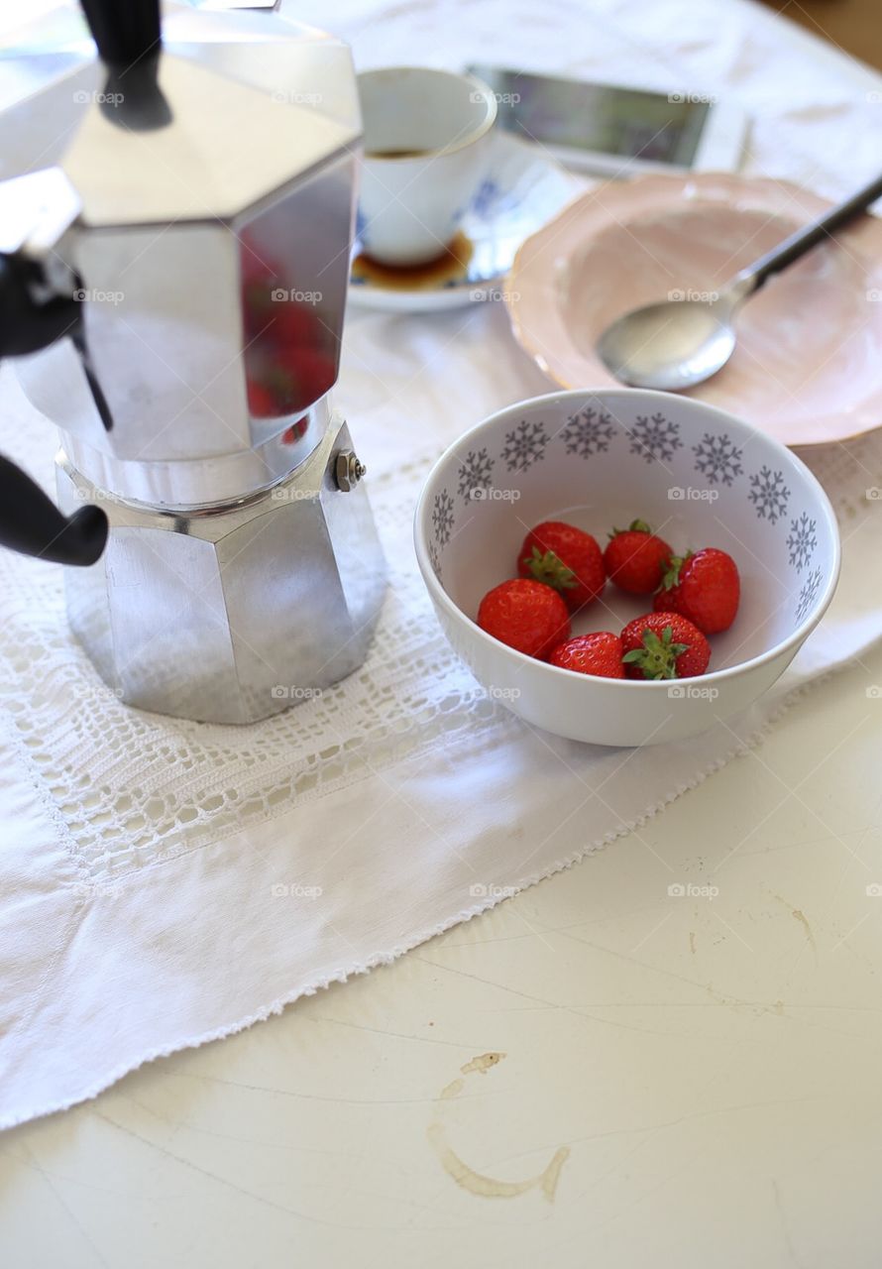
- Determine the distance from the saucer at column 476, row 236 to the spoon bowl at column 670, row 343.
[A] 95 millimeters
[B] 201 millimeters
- A
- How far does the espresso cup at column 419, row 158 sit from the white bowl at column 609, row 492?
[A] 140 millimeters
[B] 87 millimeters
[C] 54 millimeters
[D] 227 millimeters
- A
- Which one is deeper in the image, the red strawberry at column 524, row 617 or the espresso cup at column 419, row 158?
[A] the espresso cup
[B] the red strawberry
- A
